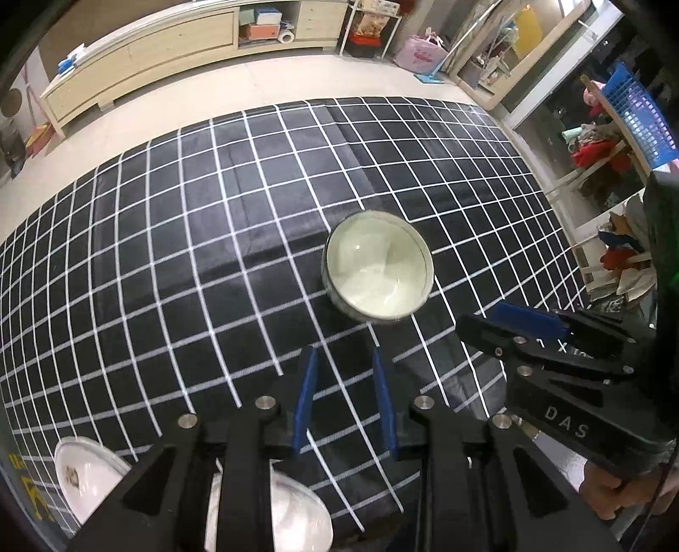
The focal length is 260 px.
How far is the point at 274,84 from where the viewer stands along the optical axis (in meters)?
0.857

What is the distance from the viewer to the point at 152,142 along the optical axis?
0.770 feet

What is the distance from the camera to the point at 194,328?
0.200 m

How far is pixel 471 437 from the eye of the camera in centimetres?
6.2

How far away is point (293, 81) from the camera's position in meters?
0.882

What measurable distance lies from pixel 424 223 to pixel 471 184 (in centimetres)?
12.9

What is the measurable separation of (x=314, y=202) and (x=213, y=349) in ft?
0.575

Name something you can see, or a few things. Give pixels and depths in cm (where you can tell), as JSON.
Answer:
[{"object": "blue basket", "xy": [637, 111]}, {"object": "white bowl", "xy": [293, 522]}, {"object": "decorated white plate", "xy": [80, 475]}, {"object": "black checked tablecloth", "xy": [191, 254], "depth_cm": 21.8}]

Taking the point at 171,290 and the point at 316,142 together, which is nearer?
the point at 171,290

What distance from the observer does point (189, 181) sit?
0.234 m

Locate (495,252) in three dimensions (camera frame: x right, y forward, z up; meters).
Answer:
(0.202, 0.304, 0.045)

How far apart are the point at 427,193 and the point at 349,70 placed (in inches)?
47.29

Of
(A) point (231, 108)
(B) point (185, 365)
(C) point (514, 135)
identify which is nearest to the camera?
(B) point (185, 365)

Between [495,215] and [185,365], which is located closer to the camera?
[185,365]

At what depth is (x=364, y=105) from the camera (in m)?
0.327

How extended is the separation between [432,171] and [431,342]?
0.227 metres

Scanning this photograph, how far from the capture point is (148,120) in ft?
2.267

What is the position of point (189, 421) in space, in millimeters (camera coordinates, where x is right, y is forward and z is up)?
(-48, 64, -42)
